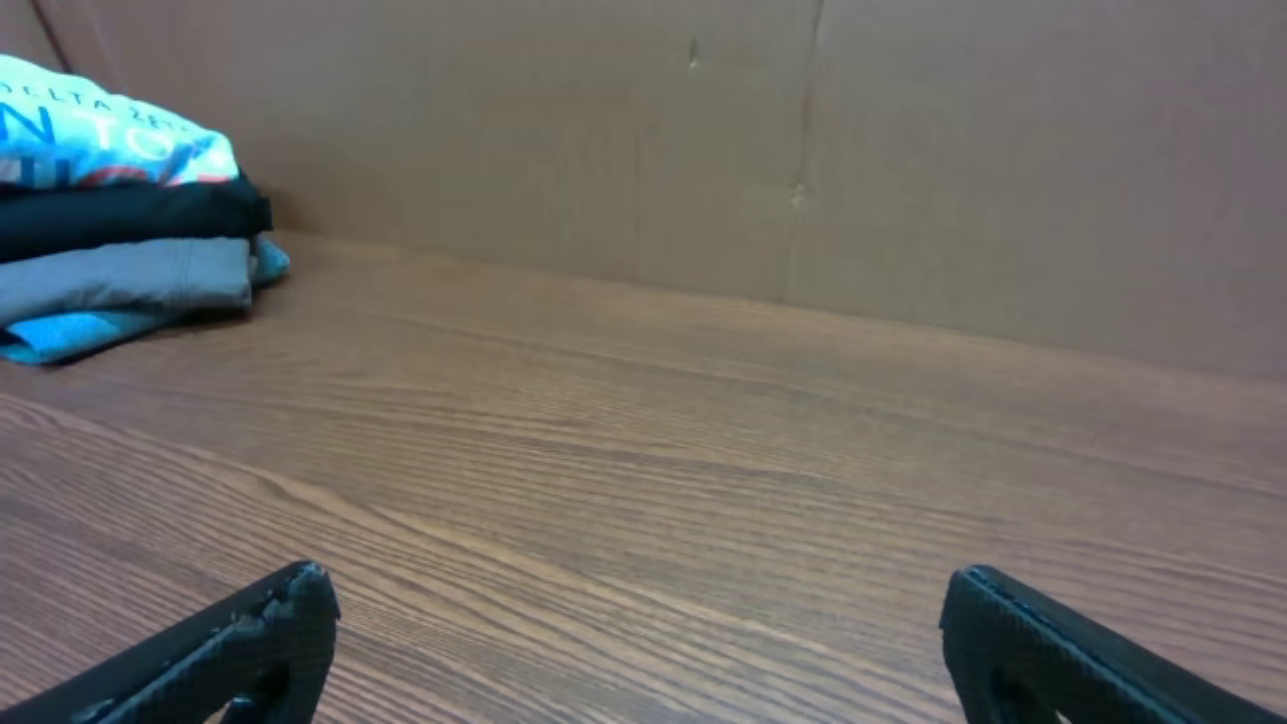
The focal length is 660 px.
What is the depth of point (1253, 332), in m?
0.49
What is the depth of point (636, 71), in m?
0.57
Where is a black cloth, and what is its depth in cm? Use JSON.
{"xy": [55, 222], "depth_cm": 52.3}
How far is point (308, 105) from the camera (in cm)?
71.2
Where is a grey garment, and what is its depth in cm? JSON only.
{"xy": [175, 274], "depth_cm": 54.0}
